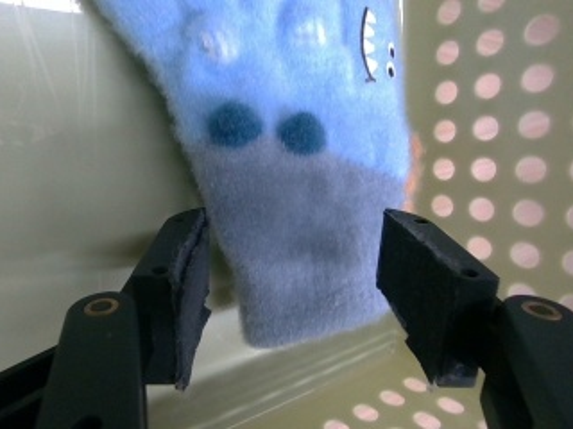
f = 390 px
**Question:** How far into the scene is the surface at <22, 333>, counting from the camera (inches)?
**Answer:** 4 in.

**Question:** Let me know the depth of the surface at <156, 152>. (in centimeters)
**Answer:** 11 cm.

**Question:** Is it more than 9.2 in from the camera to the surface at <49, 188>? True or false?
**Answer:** False.

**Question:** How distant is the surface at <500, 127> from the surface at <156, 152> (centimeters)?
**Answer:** 12 cm.

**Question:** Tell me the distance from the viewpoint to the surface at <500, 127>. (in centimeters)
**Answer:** 14 cm.

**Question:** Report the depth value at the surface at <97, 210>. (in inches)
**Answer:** 4 in.

